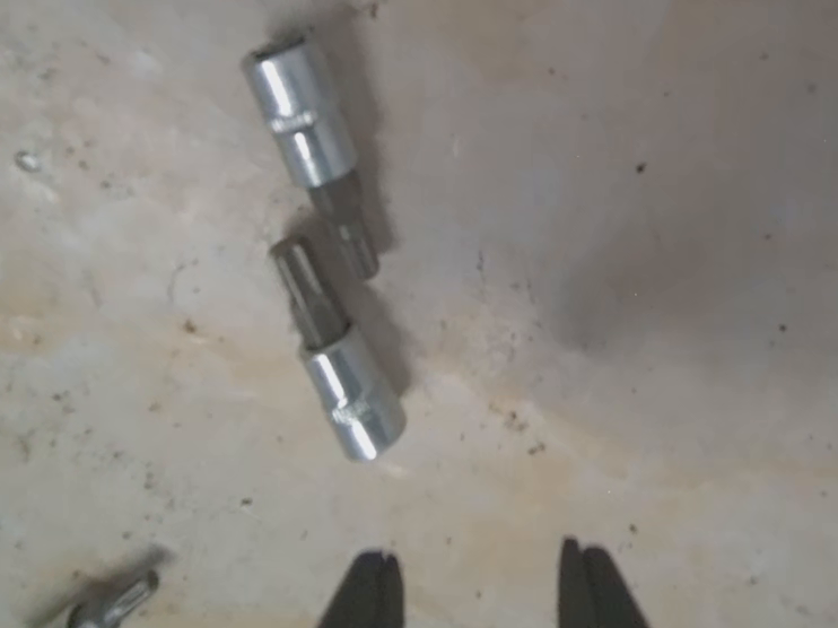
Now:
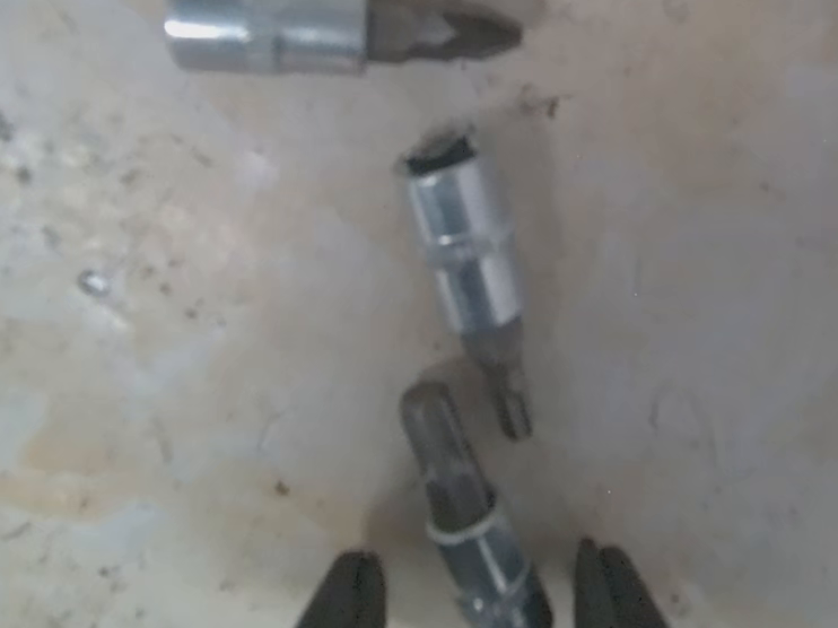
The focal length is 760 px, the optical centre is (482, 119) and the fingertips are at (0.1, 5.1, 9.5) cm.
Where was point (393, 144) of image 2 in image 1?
[247, 41]
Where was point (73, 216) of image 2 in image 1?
[7, 107]
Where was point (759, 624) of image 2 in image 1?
[585, 437]
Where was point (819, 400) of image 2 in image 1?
[613, 248]
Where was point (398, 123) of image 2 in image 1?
[250, 24]
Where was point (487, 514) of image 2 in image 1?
[341, 338]
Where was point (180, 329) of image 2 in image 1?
[97, 197]
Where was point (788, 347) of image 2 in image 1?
[583, 203]
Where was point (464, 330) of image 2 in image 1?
[312, 189]
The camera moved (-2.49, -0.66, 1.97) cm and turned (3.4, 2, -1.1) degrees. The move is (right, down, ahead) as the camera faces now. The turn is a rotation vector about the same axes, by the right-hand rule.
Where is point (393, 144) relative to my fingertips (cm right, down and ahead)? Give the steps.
Match in image 1: (247, 41)
Lens distortion: small
Corrected for the turn = (247, 41) rotated by (-3.4, -2, 1.1) degrees = (220, 81)
Parallax in x = 220 - 393 = -173 px
Pixels from centre = 220 - 482 = -262 px
Depth = (focal length × move right - pixels from centre × move ahead) / parallax = (760 × (-2.49) - (-262) × 1.97) / (-173) = (-1892.4 - (-516.14)) / (-173) = -1376.26 / (-173) = 8.0 cm
Right of the camera = (x - centre x) × depth / focal length = (393 - 482) × 8.0 / 760 = -0.9 cm
Down from the camera = (y - centre y) × depth / focal length = (144 - 119) × 8.0 / 760 = 0.3 cm
From the fingertips = (right, down, depth) - fingertips = (-0.9, 0.3, 8.0) - (0.1, 5.1, 9.5) = (-1.0, -4.8, -1.5) cm
Between the fingers? no
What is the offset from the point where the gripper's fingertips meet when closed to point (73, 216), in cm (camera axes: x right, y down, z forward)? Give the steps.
Match in image 1: (7, 107)
Lens distortion: small
Corrected for the turn = (7, 107) rotated by (-3.4, -2, 1.1) degrees = (-31, 143)
Parallax in x = -31 - 73 = -104 px
Pixels from centre = -31 - 482 = -513 px
Depth = (focal length × move right - pixels from centre × move ahead) / parallax = (760 × (-2.49) - (-513) × 1.97) / (-104) = (-1892.4 - (-1010.61)) / (-104) = -881.79 / (-104) = 8.5 cm
Right of the camera = (x - centre x) × depth / focal length = (73 - 482) × 8.5 / 760 = -4.6 cm
Down from the camera = (y - centre y) × depth / focal length = (216 - 119) × 8.5 / 760 = 1.1 cm
From the fingertips = (right, down, depth) - fingertips = (-4.6, 1.1, 8.5) - (0.1, 5.1, 9.5) = (-4.7, -4.0, -1.0) cm
Between the fingers? no
